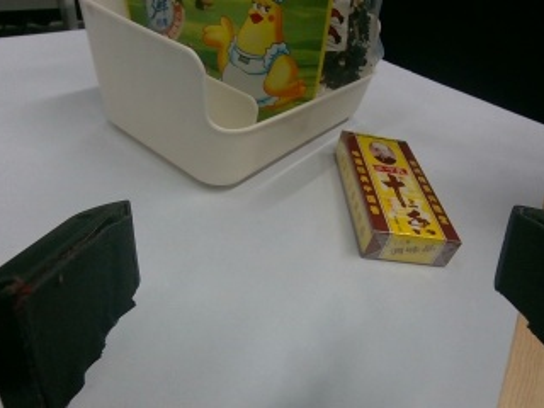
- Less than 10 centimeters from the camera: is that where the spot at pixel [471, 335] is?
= Nope
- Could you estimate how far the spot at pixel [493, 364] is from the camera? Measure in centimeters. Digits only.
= 18.7
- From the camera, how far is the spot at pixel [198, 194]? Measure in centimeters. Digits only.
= 24.6
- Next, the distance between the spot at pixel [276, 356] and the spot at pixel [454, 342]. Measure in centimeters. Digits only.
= 9.8
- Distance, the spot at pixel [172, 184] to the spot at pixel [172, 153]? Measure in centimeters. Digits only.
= 2.1
